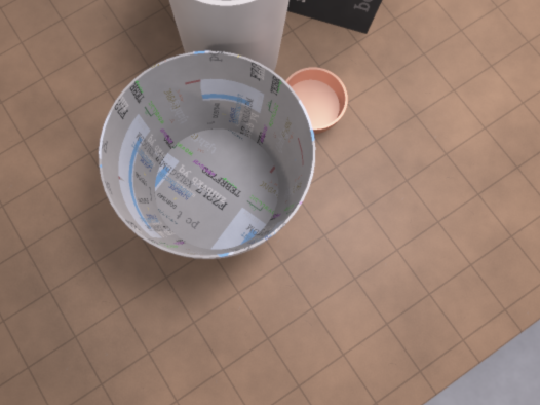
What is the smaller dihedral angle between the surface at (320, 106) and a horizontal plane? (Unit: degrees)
~0°
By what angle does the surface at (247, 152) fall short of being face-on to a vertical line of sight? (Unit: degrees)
~0°
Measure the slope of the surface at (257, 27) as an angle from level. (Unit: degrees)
~88°
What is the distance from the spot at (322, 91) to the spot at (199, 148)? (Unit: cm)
~13 cm
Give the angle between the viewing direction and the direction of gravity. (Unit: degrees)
~14°
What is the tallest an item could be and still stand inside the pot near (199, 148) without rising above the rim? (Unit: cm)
~10 cm
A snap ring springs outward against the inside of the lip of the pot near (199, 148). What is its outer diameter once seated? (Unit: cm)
~15 cm
